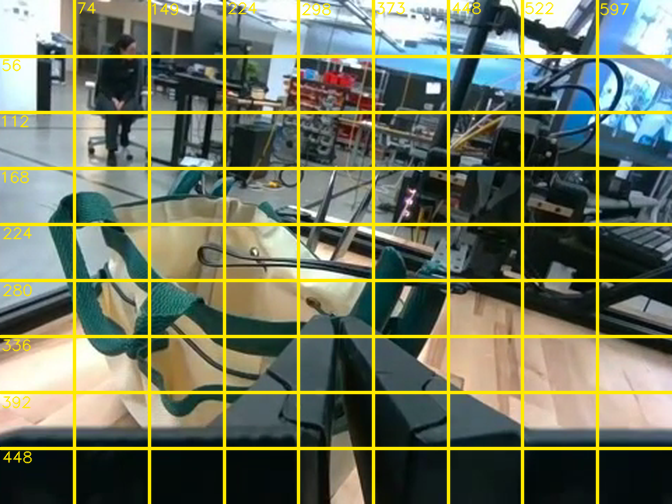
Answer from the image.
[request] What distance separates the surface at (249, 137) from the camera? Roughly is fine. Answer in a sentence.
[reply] The surface at (249, 137) lies at roughly 3555 millimetres from the camera.
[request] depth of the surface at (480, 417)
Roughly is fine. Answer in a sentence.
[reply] In camera coordinates, the surface at (480, 417) has a depth of 62 millimetres.
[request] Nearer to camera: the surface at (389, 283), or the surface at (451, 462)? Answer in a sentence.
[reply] From the camera's viewpoint, the closer of the surface at (389, 283) and the surface at (451, 462) is the surface at (451, 462).
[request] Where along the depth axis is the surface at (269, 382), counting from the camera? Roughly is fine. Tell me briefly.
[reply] The surface at (269, 382) sits 71 millimetres from the camera.
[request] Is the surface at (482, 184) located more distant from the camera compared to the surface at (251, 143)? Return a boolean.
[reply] False
